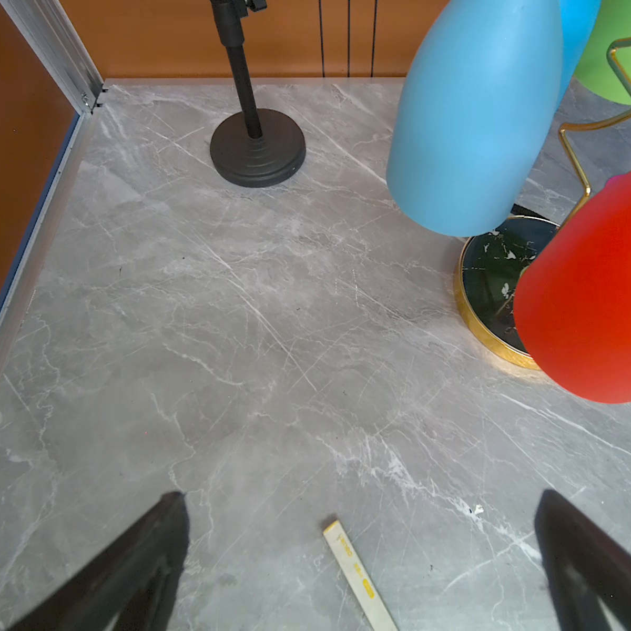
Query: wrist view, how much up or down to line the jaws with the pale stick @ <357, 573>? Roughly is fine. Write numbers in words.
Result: eighteen centimetres down
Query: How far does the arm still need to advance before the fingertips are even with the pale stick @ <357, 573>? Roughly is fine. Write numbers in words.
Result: eight centimetres
